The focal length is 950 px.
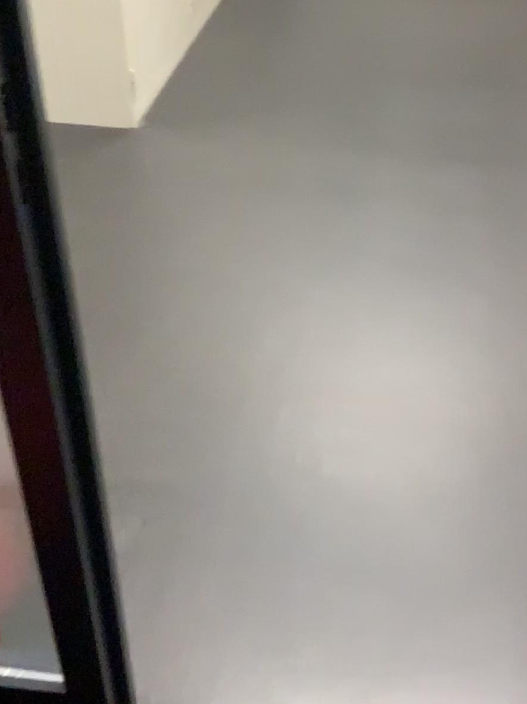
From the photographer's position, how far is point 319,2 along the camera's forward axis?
4.68 metres

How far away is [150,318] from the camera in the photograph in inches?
98.2

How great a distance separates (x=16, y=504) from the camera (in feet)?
4.71

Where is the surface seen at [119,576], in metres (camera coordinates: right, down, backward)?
(-0.27, 0.42, -1.79)

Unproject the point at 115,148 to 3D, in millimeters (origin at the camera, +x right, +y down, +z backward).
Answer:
(-515, -706, -3336)

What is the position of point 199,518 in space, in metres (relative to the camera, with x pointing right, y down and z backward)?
(-0.13, 0.33, -1.91)

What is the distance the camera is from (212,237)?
9.23 feet

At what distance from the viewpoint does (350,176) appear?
3133mm

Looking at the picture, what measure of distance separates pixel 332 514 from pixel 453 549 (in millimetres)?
250

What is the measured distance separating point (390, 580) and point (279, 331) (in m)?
0.84

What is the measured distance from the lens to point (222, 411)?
2182 millimetres

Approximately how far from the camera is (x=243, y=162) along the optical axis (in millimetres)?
3215

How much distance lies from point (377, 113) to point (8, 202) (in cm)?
277

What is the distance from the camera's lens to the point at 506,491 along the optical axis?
6.43 feet

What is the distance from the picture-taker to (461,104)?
3631mm
